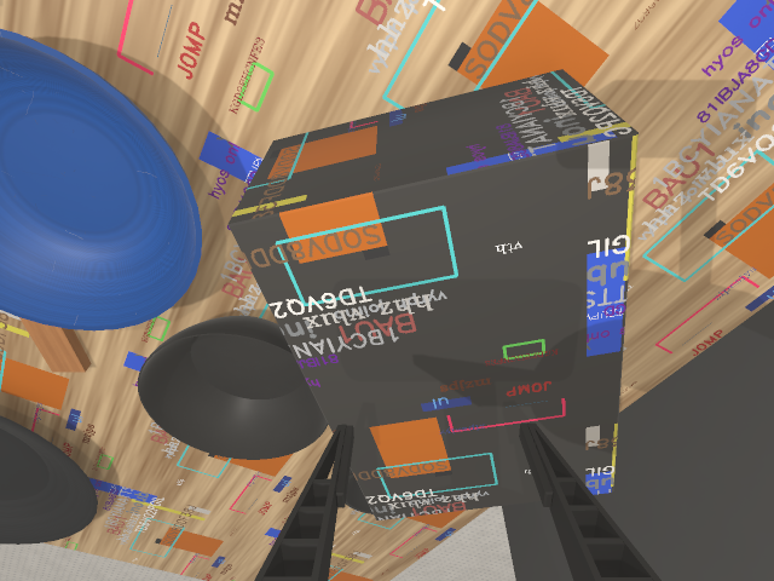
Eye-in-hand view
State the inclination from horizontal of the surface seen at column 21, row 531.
22 deg
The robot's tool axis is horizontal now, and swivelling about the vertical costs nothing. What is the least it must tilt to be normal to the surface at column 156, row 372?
24 deg
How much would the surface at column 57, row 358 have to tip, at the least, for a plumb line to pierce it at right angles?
0 deg
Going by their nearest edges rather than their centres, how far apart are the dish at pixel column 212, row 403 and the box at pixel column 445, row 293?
1.4 cm
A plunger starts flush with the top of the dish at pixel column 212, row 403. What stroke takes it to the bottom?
3.9 cm
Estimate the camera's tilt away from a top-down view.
37 deg
